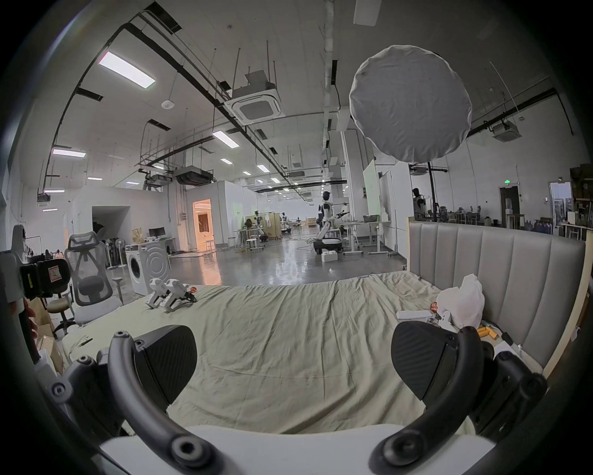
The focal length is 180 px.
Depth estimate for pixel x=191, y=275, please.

Close to 3540 mm.

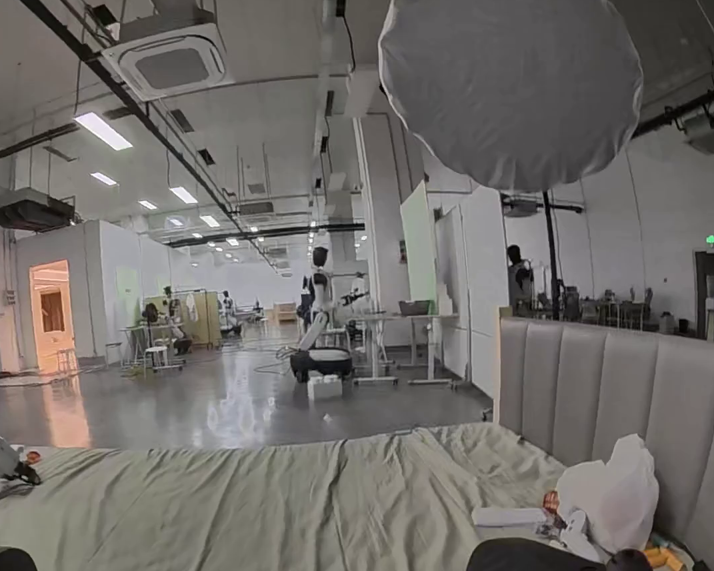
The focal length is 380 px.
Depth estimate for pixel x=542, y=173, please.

Close to 1205 mm.

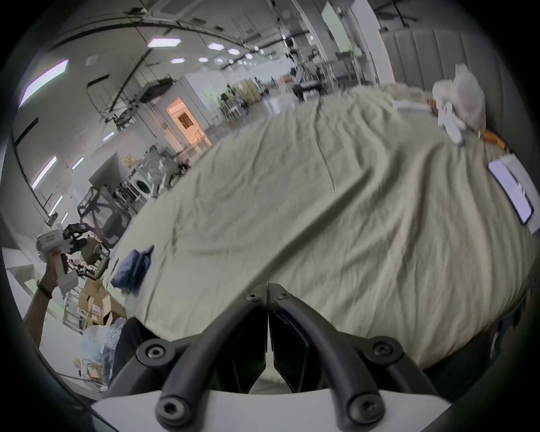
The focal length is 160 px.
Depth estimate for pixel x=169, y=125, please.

Close to 5795 mm.

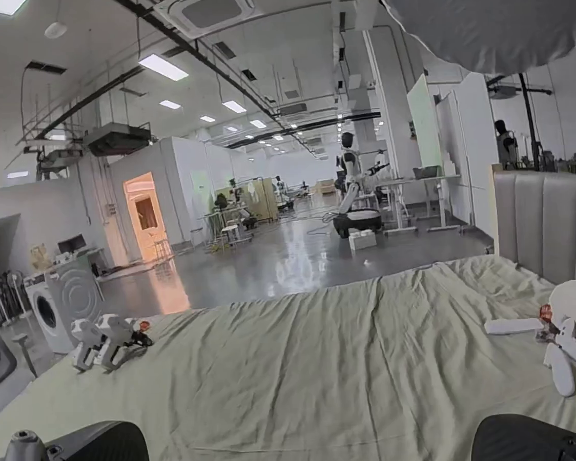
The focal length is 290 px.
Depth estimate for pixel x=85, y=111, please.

Close to 6347 mm.

